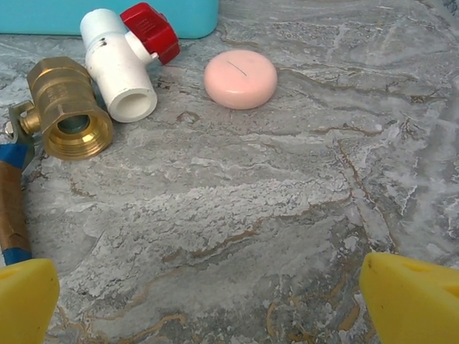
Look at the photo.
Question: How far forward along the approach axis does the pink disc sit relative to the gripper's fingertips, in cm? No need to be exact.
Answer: In the gripper's forward direction, the gap from the tips to the pink disc measures 13 centimeters.

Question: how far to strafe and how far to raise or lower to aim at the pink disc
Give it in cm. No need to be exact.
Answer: Depth aside, aligning with the pink disc needs a move of 2 centimeters right and 3 centimeters up.

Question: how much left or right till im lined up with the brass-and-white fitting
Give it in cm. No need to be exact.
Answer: The TCP must translate sideways to align with the brass-and-white fitting, by 7 centimeters left.

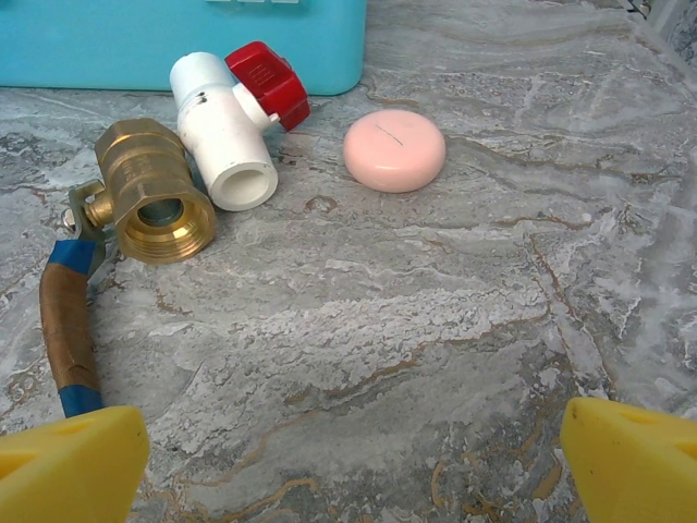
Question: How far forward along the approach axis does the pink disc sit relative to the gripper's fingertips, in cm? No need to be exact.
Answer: In the gripper's forward direction, the gap from the tips to the pink disc measures 13 centimeters.

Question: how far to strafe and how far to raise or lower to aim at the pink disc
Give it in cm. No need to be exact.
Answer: Depth aside, aligning with the pink disc needs a move of 2 centimeters right and 3 centimeters up.

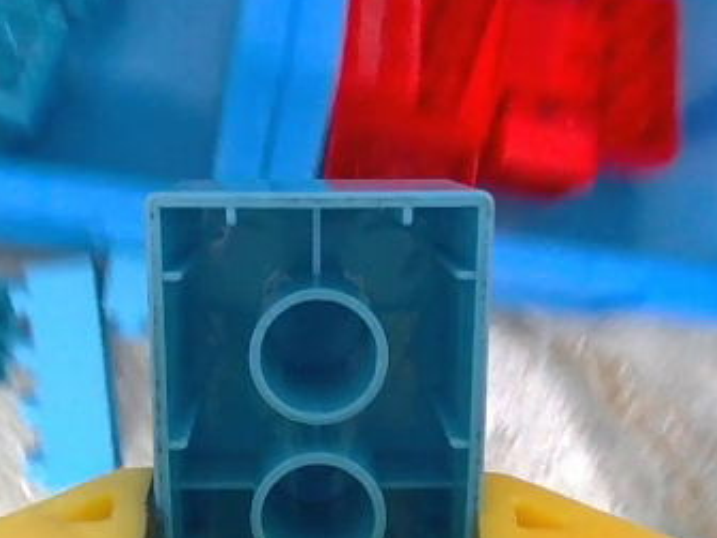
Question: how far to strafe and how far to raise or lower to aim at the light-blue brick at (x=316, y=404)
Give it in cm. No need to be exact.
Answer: Depth aside, aligning with the light-blue brick at (x=316, y=404) needs a move of 0 centimeters right and 2 centimeters up.

